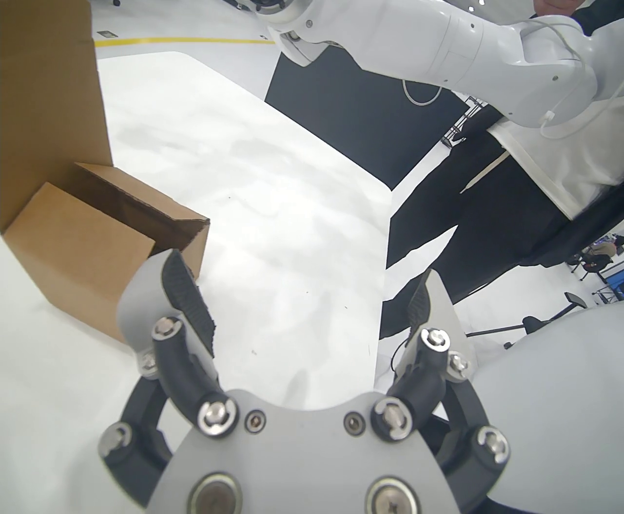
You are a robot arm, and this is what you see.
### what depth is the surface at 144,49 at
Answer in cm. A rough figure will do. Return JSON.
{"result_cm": 178}

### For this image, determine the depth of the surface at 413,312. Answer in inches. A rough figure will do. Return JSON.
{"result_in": 4}

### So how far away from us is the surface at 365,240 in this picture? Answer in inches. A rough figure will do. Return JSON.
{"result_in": 16}

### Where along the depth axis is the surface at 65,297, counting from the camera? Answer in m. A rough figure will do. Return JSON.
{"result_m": 0.14}

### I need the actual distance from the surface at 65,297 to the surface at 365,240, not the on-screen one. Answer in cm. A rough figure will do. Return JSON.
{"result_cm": 37}

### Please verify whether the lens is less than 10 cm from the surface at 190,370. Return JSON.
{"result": true}

